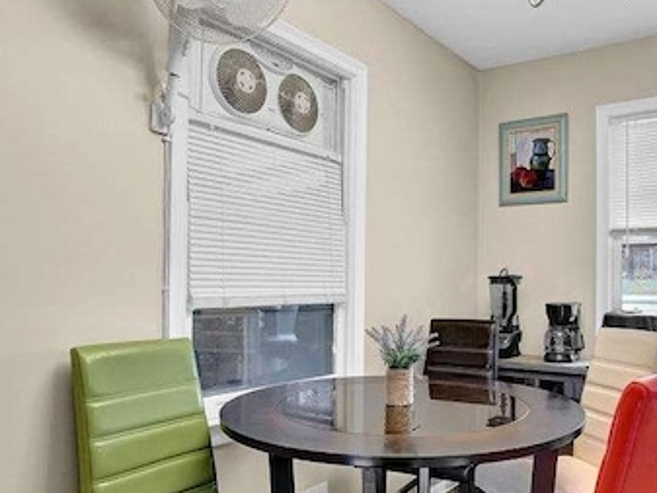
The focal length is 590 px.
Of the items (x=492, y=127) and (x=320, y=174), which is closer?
(x=320, y=174)

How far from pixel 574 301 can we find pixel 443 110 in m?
1.37

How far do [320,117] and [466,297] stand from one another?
154 cm

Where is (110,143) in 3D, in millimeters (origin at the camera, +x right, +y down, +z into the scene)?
(-647, -309, 1935)

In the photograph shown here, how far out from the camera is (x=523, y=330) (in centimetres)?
349

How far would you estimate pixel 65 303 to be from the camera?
5.88 ft

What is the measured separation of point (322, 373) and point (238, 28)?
1.55 metres

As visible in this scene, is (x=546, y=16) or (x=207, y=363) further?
(x=546, y=16)

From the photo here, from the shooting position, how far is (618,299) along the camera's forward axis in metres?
3.16

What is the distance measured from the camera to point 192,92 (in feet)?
7.27

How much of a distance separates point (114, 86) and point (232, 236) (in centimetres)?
65

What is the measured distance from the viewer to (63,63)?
1.83 m

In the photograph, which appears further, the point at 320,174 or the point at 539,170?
the point at 539,170

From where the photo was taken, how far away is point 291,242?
2559mm

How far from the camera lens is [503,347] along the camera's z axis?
10.7 ft

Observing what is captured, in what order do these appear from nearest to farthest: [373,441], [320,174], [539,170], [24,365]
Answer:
[373,441] < [24,365] < [320,174] < [539,170]

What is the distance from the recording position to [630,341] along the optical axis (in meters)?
2.05

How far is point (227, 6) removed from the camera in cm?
177

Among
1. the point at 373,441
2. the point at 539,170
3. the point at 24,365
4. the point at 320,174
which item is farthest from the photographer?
the point at 539,170

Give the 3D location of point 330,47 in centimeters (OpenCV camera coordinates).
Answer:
(2, -88, 268)

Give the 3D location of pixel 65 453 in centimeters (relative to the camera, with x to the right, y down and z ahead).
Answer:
(-73, 59, 177)

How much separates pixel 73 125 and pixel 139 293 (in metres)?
0.53

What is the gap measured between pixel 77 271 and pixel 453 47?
2566 millimetres
